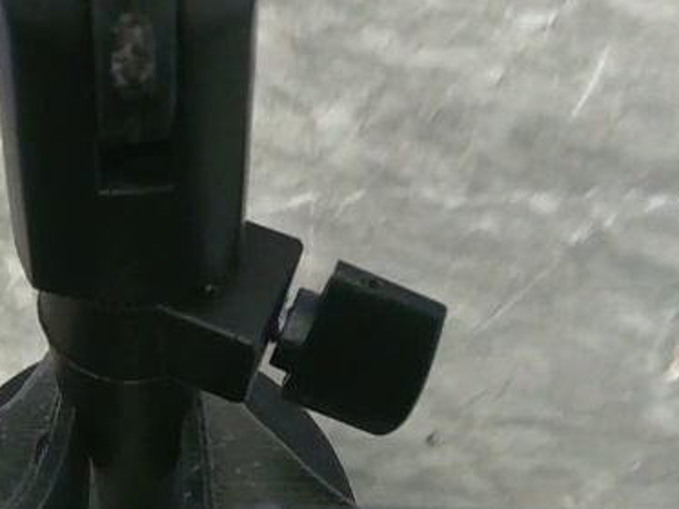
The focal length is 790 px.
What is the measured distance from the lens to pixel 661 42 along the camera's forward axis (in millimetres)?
290

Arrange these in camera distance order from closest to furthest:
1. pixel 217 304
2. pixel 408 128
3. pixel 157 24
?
1. pixel 157 24
2. pixel 217 304
3. pixel 408 128

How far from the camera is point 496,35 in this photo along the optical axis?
11.14 inches

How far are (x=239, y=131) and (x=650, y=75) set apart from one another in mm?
243

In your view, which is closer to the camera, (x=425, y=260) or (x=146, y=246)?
(x=146, y=246)

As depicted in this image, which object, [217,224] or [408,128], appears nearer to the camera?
[217,224]

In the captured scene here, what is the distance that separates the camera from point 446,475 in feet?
0.780

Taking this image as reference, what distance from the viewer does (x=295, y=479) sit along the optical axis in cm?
8.4

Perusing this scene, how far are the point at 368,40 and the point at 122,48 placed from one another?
22.0cm

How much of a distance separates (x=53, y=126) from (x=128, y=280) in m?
0.020

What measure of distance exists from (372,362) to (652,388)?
18.9 cm

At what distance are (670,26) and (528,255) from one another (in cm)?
9.9

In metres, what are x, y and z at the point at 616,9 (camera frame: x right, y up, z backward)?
(0.092, 0.083, -0.292)

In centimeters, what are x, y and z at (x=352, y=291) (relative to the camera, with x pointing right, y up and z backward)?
(0.1, -0.4, -8.8)

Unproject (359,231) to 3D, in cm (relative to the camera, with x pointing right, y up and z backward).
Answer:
(0.5, 0.7, -25.5)

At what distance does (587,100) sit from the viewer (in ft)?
0.919

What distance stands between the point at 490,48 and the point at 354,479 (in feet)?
0.494

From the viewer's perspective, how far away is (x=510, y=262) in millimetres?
260

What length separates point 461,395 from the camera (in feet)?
0.805

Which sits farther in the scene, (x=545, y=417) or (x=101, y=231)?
(x=545, y=417)

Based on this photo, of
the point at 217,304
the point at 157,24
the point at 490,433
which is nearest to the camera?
the point at 157,24

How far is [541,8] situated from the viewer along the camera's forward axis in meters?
0.288

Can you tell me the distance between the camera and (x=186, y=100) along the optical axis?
2.74 inches
